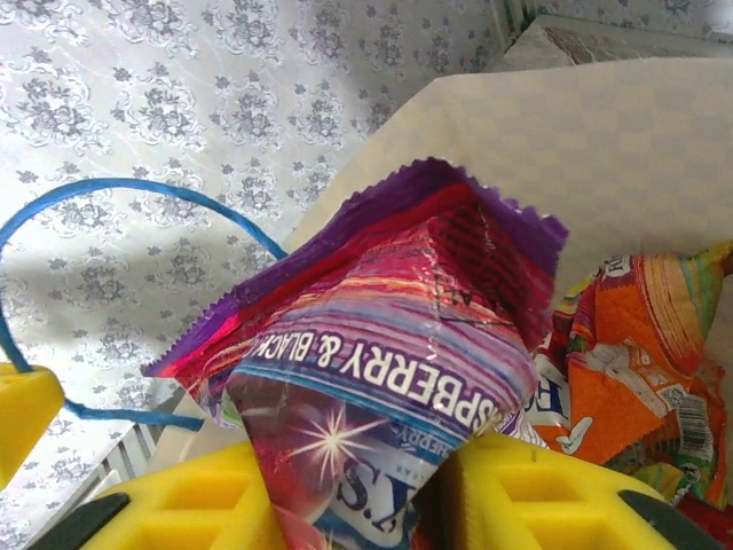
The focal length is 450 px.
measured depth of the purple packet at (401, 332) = 6.1 cm
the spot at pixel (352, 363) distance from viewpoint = 6.1 cm
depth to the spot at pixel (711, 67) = 13.2 cm
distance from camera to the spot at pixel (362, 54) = 50.3 cm
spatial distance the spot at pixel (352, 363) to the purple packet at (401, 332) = 0.8 cm
